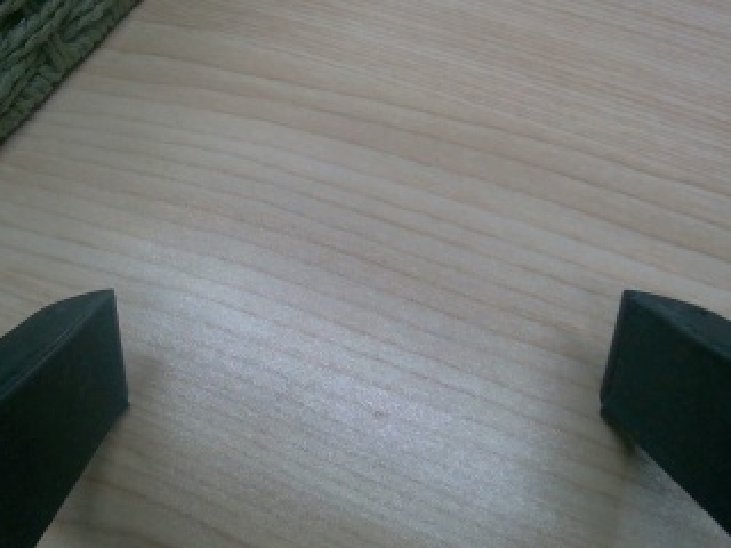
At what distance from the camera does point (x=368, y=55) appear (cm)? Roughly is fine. 14 centimetres
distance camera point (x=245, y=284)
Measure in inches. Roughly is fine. 4 inches
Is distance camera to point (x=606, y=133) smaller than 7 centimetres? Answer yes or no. No
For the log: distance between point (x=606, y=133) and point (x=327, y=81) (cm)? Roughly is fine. 7 centimetres
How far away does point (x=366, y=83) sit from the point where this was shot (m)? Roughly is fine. 0.14 metres
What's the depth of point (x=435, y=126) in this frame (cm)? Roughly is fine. 13 centimetres
